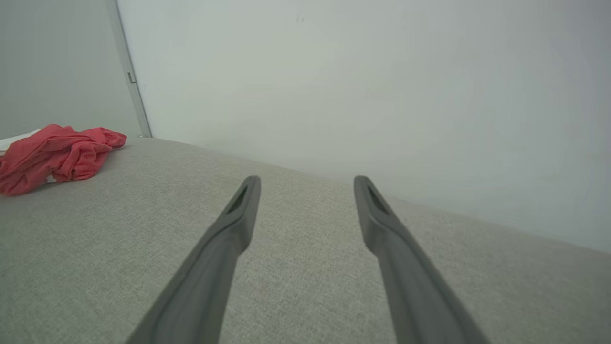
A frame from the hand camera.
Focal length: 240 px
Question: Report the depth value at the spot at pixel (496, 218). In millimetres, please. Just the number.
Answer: 447

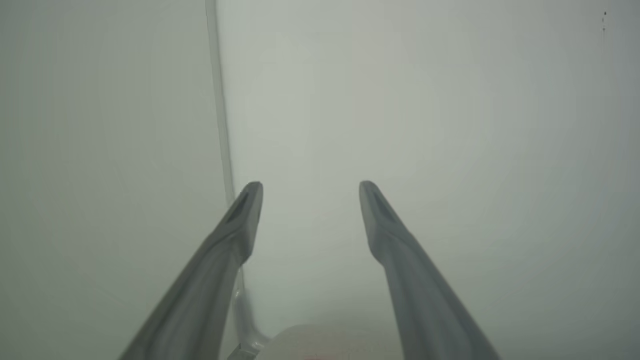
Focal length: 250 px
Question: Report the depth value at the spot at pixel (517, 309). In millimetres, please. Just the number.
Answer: 479

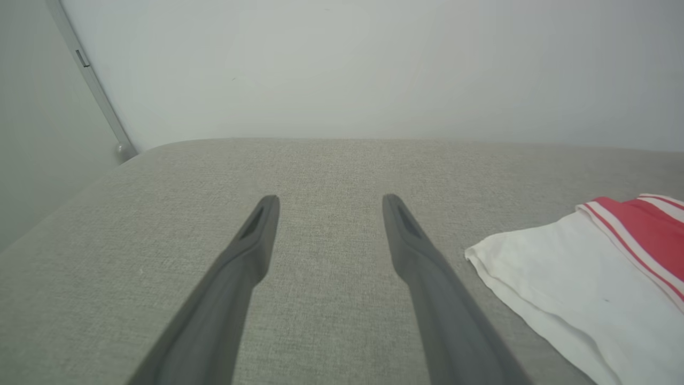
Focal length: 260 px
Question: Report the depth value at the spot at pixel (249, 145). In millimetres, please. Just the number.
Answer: 397

